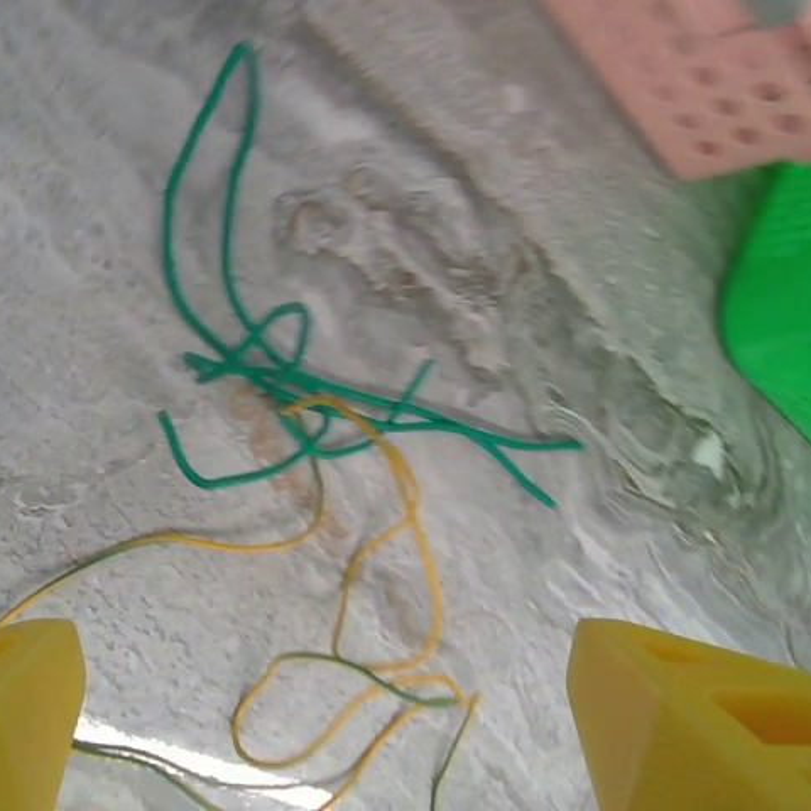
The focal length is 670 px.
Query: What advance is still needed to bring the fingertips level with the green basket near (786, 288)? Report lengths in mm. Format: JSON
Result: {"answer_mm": 186}
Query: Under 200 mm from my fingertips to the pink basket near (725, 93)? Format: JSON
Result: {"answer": false}
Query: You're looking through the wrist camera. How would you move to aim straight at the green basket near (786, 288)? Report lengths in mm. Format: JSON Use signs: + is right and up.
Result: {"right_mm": 182, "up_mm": 3}
